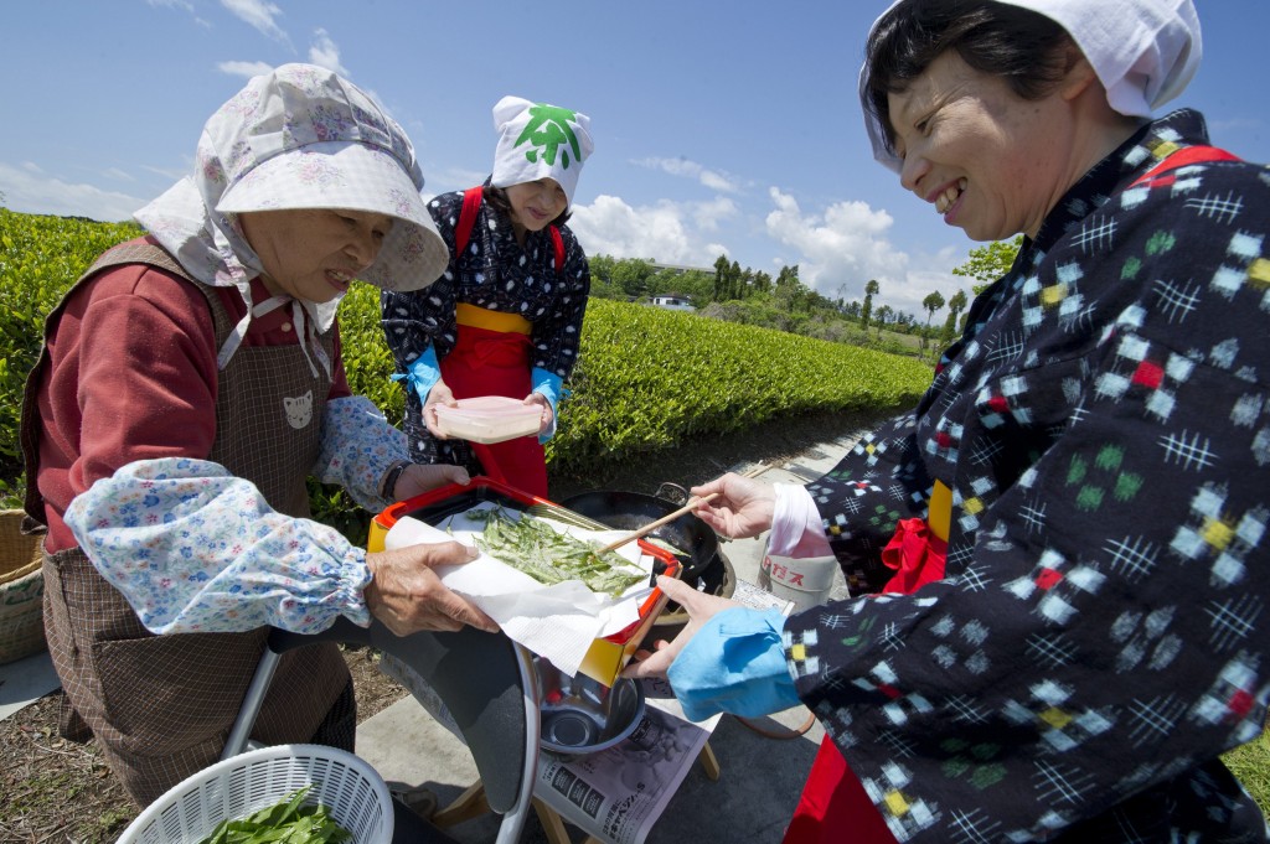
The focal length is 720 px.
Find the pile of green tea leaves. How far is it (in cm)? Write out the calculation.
Location: (551, 552)
Edges: (466, 516), (645, 579)
Size in the image = sqrt((645 - 466)^2 + (579 - 516)^2) = 190 px
Real size ≈ 24.0 cm
Depth = focal length * real size / size in the image = 720 * 24.0 / 190 = 90.9 cm
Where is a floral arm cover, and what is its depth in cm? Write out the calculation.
Location: (213, 550)
Edges: (68, 508), (364, 599)
Size in the image = sqrt((364 - 68)^2 + (599 - 508)^2) = 310 px
Real size ≈ 28.8 cm
Depth = focal length * real size / size in the image = 720 * 28.8 / 310 = 66.9 cm
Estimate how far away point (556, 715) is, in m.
1.199
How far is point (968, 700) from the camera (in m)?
0.547
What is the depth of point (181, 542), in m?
0.664
